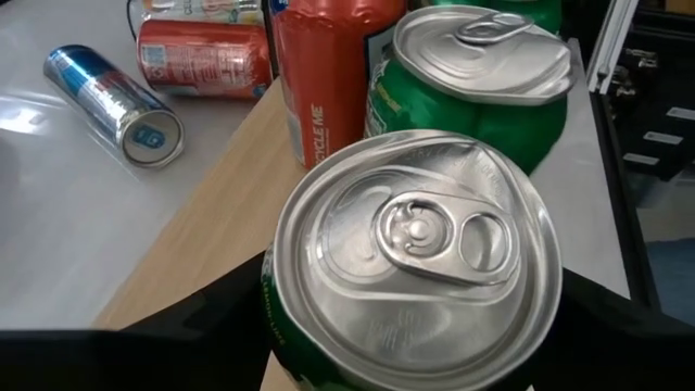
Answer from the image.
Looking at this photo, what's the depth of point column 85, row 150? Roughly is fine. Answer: 30 cm
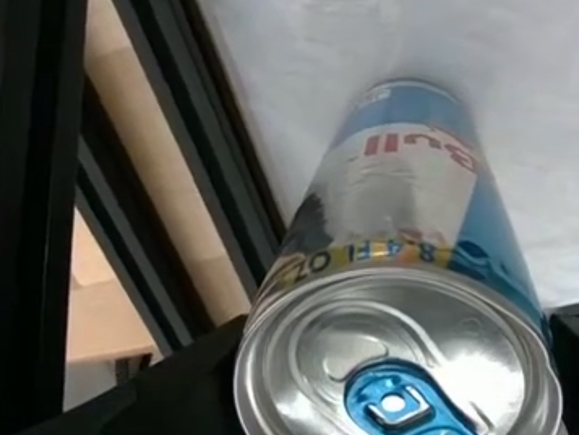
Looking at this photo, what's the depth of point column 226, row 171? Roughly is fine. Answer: 22 cm
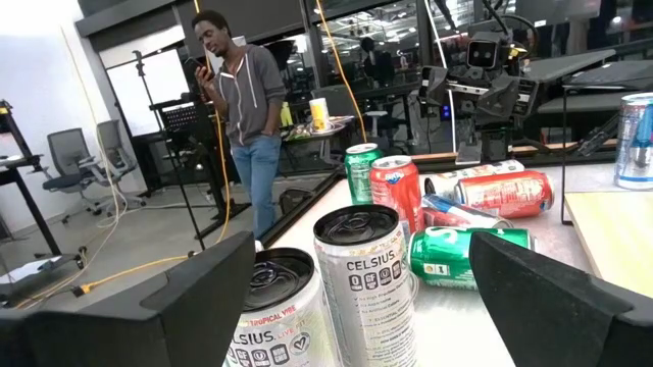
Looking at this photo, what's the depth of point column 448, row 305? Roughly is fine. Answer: 33 cm
